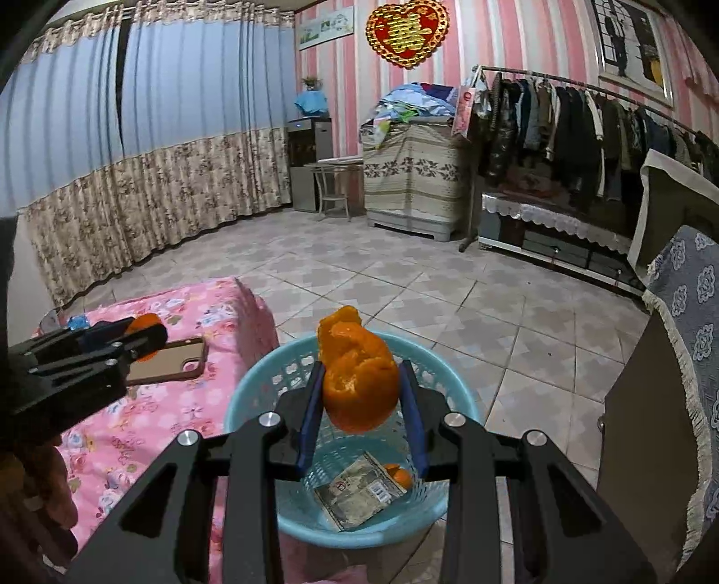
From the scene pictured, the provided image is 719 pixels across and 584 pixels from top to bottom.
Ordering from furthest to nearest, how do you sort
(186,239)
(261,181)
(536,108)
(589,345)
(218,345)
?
(261,181)
(186,239)
(536,108)
(589,345)
(218,345)

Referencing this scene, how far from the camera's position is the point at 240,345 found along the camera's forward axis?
1.270 ft

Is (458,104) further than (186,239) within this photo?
No

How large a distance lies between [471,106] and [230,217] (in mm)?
2429

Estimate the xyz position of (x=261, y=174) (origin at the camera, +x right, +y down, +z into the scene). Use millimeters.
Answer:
(-1050, -1268, 2663)

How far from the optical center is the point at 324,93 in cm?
243.0

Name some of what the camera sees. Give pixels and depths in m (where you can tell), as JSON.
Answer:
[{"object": "flat crumpled wrapper", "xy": [360, 494], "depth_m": 0.336}, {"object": "larger peel", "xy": [360, 381], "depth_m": 0.097}, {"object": "tiled floor", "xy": [449, 306], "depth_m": 1.281}, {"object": "round turquoise plastic basket", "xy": [251, 396], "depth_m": 0.269}, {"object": "red heart ornament", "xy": [407, 30]}]

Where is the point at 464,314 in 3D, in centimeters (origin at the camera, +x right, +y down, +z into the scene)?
(48.4, 10.5, 121.5)

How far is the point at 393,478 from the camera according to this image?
346mm

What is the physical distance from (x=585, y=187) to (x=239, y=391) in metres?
1.837

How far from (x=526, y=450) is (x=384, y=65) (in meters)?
2.870

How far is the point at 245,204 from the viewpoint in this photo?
2676mm

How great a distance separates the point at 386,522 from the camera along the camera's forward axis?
0.310 metres

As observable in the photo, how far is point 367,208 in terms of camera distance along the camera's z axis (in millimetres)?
2264

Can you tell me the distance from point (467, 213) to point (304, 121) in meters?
1.839

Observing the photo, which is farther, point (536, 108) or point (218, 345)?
point (536, 108)

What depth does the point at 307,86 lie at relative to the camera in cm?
236.0

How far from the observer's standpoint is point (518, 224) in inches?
64.89
